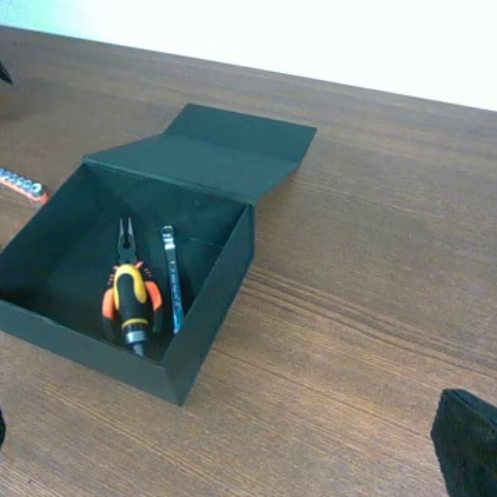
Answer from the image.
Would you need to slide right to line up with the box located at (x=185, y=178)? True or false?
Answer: False.
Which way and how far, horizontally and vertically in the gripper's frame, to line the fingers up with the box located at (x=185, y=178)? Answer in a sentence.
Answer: Move the gripper 3.5 cm to the left and 5.6 cm down.
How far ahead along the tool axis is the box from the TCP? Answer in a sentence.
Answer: It's 37.4 cm.
